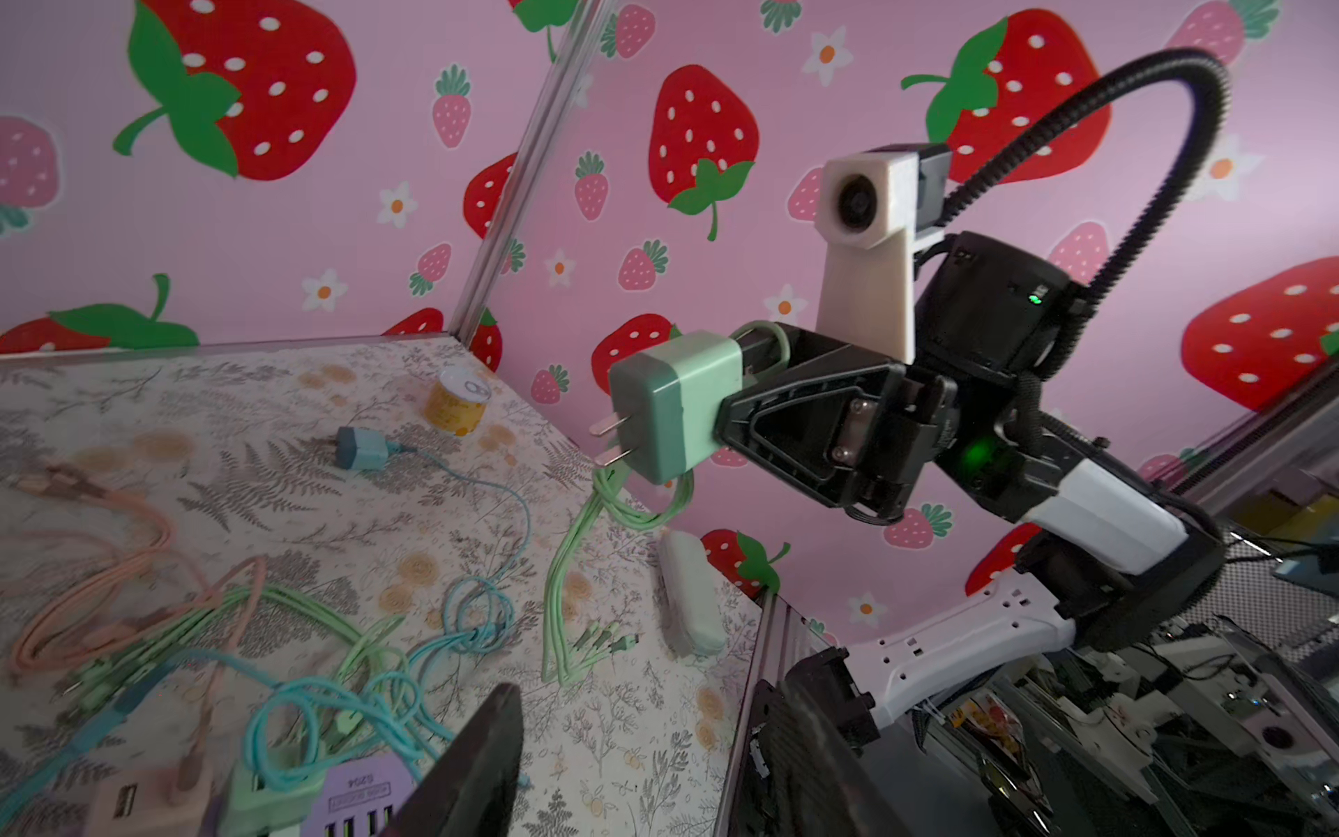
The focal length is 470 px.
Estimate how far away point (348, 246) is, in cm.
62.7
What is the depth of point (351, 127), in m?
0.545
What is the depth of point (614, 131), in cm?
73.4
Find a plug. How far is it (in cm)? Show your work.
Pixel: (674, 405)
Opposite edges: (617, 432), (742, 381)
Span in the image = √((742 − 617)² + (432 − 381)²) = 135 px
True span ≈ 5.1 cm
Distance = focal length × true span / span in the image = 470 × 5.1 / 135 = 17.8 cm
